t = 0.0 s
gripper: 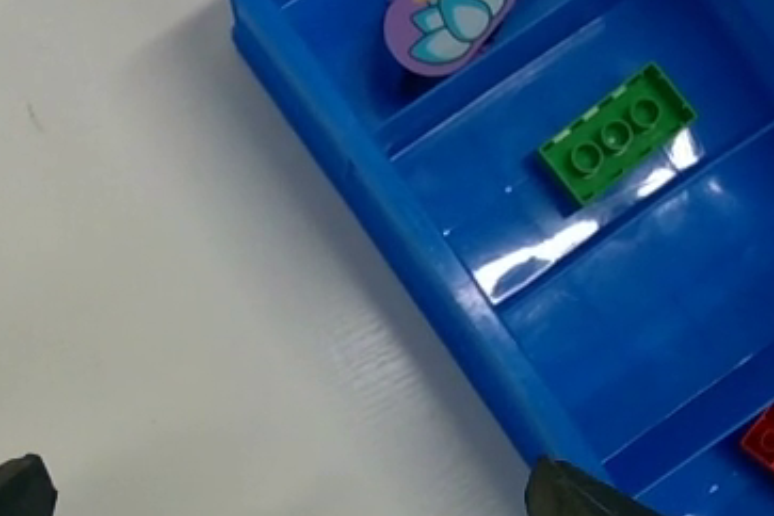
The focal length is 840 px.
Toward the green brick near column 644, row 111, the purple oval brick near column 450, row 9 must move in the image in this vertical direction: down.
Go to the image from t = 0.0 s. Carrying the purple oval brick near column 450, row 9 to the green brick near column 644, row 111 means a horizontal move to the right in the frame.
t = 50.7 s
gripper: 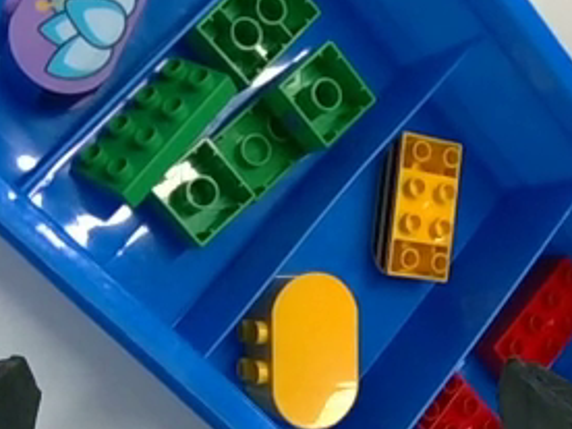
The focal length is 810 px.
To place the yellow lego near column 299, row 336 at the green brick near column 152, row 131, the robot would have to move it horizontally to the left in the image.
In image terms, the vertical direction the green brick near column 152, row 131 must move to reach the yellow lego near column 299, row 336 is down.
